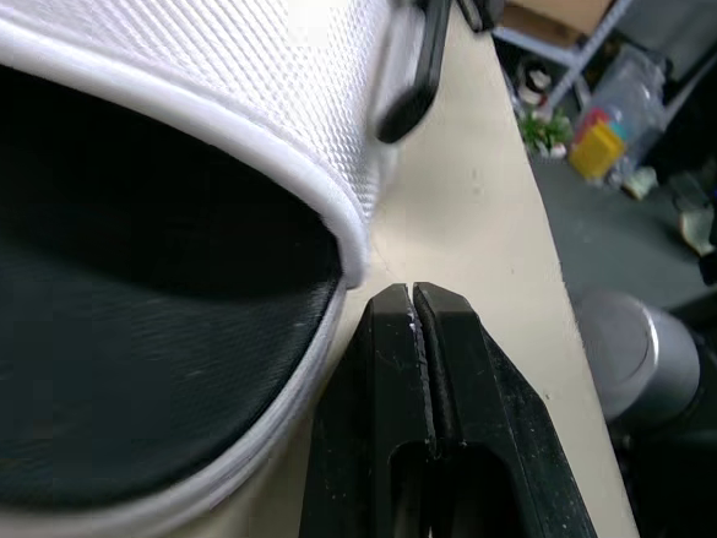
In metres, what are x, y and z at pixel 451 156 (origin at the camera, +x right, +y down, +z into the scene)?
(0.030, -0.037, 0.156)

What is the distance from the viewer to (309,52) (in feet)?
0.247

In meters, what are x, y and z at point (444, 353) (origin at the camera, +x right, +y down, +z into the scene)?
(0.012, 0.012, 0.067)

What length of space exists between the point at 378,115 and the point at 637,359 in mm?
263

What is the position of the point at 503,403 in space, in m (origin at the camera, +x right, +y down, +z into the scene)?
(0.019, 0.017, 0.062)

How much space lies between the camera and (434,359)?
6.7cm

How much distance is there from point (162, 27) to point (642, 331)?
0.301 meters

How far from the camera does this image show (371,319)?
0.071 metres

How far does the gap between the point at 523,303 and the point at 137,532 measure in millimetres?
99

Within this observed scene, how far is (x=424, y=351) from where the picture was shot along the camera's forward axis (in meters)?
0.069

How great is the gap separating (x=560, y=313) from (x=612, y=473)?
0.041 meters

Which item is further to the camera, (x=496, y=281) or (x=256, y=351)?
(x=496, y=281)

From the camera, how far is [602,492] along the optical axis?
0.099m

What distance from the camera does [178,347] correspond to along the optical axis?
0.226 feet

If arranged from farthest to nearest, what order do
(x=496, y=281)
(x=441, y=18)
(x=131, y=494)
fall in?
(x=496, y=281)
(x=441, y=18)
(x=131, y=494)

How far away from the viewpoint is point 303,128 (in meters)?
0.069

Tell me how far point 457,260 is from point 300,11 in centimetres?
7.4

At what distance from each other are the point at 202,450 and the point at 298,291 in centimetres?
2.7

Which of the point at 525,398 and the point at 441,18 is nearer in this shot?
the point at 525,398

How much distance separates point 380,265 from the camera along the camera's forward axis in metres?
0.118

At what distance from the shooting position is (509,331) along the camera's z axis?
119 mm

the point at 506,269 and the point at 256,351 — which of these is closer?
the point at 256,351

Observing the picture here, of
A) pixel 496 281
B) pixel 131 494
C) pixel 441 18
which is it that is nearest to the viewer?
pixel 131 494
